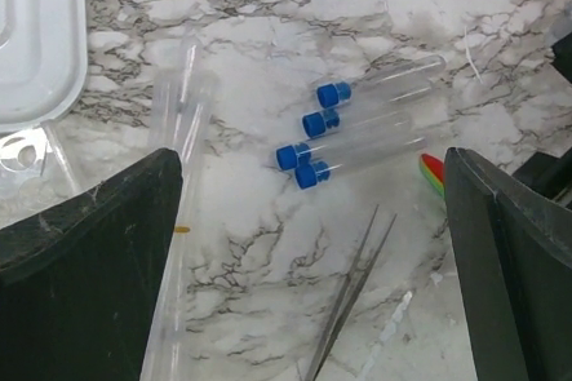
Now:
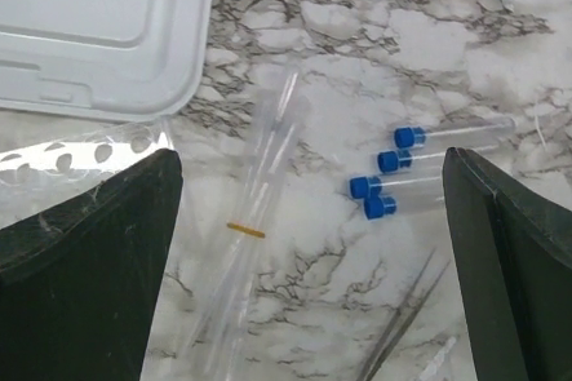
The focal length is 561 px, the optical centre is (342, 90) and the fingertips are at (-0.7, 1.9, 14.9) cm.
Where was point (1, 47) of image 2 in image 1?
out of view
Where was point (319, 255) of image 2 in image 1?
[255, 236]
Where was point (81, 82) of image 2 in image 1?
out of view
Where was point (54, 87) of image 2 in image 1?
out of view
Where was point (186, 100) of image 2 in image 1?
[74, 96]
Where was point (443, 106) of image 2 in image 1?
[366, 54]
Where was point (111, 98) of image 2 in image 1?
out of view
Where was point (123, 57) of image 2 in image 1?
out of view
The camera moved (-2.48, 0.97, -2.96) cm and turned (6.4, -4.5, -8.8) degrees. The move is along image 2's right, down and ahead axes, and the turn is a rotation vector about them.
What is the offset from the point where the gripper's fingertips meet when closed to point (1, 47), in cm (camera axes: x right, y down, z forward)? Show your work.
In image 1: out of view, so can't triangulate
Depth by eye ≈ 28.7 cm
Right of the camera ≈ -17.6 cm
Down from the camera ≈ -2.2 cm
From the fingertips = (right, down, depth) - fingertips = (-17.6, -2.2, 28.7) - (-0.7, 1.9, 14.9) = (-16.9, -4.1, 13.8) cm
Would the fingertips close on that exact spot? no
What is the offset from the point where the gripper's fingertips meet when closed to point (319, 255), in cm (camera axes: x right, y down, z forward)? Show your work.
In image 1: (255, 236)
Lens distortion: small
Without the rotation = (255, 236) rotated by (-6.4, 4.5, 8.8) degrees = (271, 291)
Parallax in x = 271 - 319 = -48 px
Pixels from centre = 271 - 342 = -71 px
Depth = (focal length · move right - pixels from centre · move ahead) / parallax = (561 · (-2.48) - (-71) · (-2.96)) / (-48) = (-1391.28 - 210.16) / (-48) = -1601.44 / (-48) = 33.4 cm
Right of the camera = (x - centre x) · depth / focal length = (319 - 342) · 33.4 / 561 = -1.4 cm
Down from the camera = (y - centre y) · depth / focal length = (255 - 90) · 33.4 / 561 = 9.8 cm
From the fingertips = (right, down, depth) - fingertips = (-1.4, 9.8, 33.4) - (-0.7, 1.9, 14.9) = (-0.7, 7.9, 18.5) cm
Would the fingertips close on that exact spot? no
